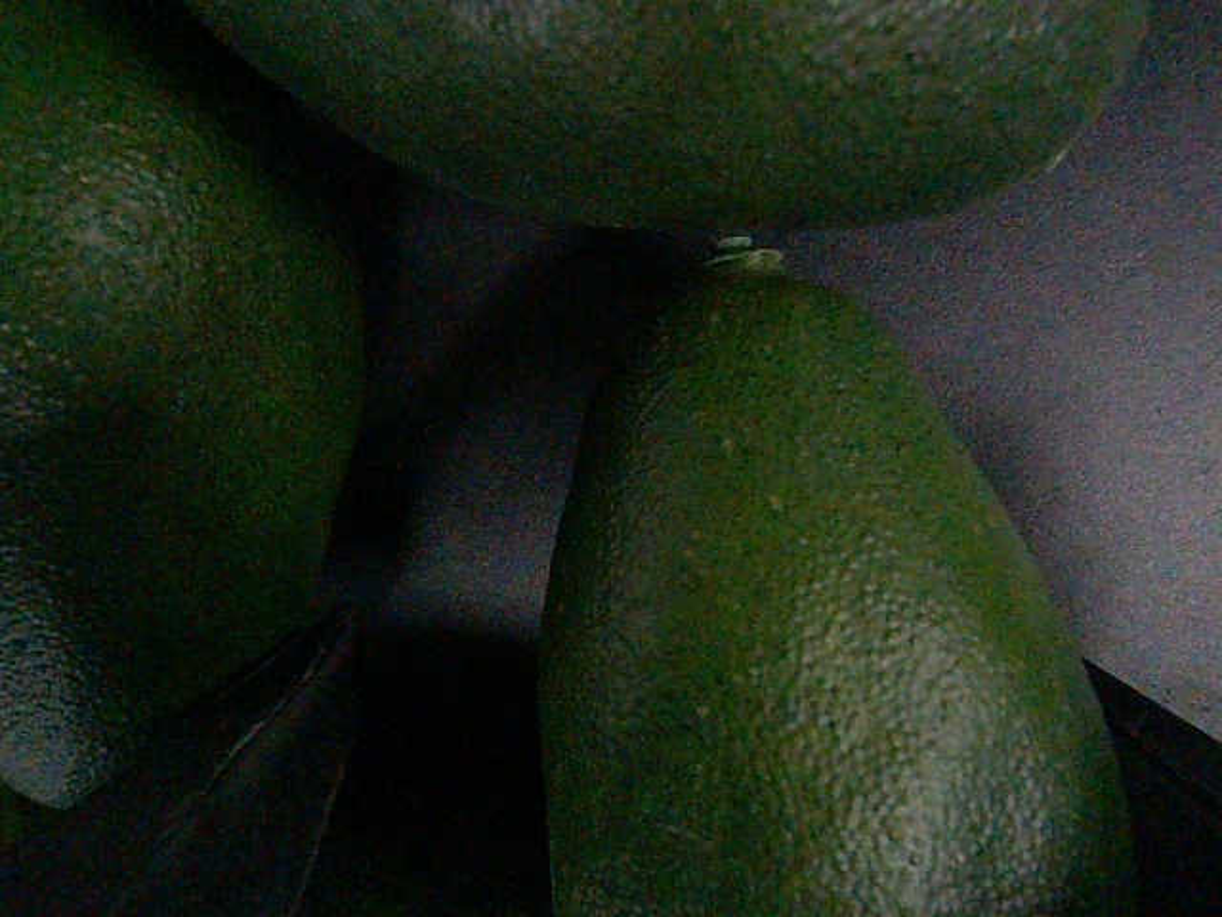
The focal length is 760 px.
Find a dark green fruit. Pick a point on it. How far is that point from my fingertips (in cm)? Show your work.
Where the fingertips would meet: pixel (671, 638), depth ≈ 10.0 cm
Dark green fruit: pixel (816, 698), depth ≈ 6.0 cm
Ahead = object depth - fingertip depth = 6.0 - 10.0 = -4.0 cm
Right of the fingertips ≈ 0.8 cm
Down from the fingertips ≈ -0.4 cm
Total distance = sqrt(ahead^2 + right^2 + down^2) = sqrt((-4.0)^2 + 0.8^2 + (-0.4)^2) = 4.1 cm
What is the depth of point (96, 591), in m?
0.075
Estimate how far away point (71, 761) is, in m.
0.080
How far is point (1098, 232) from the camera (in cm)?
9.2
